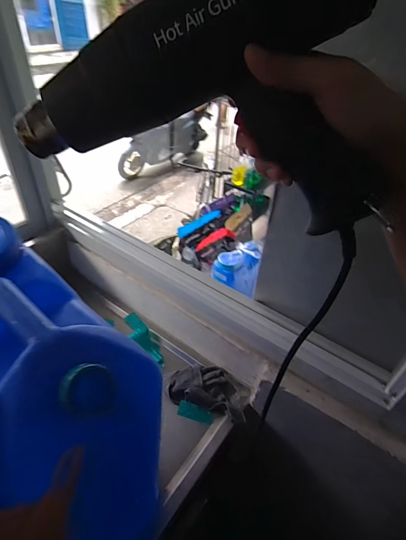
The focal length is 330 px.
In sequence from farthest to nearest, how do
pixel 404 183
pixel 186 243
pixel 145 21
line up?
1. pixel 186 243
2. pixel 404 183
3. pixel 145 21

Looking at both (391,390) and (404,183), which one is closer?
(404,183)

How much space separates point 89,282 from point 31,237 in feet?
0.592

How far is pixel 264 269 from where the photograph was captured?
0.622 metres

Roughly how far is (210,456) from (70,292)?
38.6 cm

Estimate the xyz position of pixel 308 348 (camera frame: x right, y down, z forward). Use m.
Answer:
(0.185, 0.137, 0.570)

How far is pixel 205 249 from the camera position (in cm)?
183.5

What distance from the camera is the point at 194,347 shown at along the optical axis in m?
0.736

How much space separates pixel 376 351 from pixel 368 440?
0.138 metres

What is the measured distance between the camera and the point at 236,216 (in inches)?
81.40

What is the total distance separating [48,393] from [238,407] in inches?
18.07

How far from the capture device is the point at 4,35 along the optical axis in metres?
0.660

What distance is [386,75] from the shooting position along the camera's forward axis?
500 mm

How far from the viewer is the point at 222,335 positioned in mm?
654

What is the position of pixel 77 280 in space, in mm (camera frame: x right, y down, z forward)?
(-344, 28, 898)

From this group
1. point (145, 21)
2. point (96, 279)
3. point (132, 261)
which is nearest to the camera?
point (145, 21)

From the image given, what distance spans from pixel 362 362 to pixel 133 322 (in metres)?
0.502

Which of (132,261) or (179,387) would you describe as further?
(132,261)

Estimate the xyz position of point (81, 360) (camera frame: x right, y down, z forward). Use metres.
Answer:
(-0.103, 0.077, 0.278)

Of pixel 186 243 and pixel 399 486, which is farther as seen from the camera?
pixel 186 243

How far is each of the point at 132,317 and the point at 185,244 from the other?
115.7 cm

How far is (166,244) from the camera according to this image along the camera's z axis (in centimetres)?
219.8

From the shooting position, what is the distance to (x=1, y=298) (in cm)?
30.2
